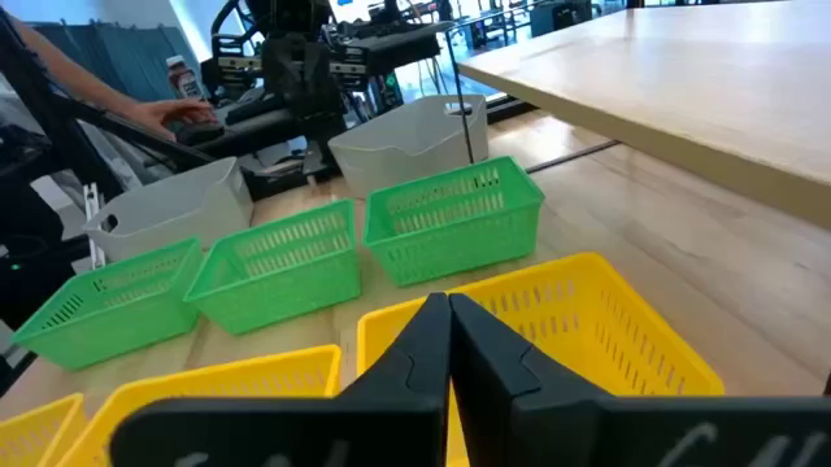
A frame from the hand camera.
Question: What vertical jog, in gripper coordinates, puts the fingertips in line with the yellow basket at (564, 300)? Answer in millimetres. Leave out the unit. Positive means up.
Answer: -77

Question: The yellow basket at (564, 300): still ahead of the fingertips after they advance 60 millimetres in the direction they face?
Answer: yes

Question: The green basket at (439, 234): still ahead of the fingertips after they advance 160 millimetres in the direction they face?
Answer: yes

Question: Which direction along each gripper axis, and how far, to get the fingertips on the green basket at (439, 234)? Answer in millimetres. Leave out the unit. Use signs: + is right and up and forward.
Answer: (12, -63, 230)

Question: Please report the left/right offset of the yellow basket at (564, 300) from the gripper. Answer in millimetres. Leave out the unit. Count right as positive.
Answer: 88

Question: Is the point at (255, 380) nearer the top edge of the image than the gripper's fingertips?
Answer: no

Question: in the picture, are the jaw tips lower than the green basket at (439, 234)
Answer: yes

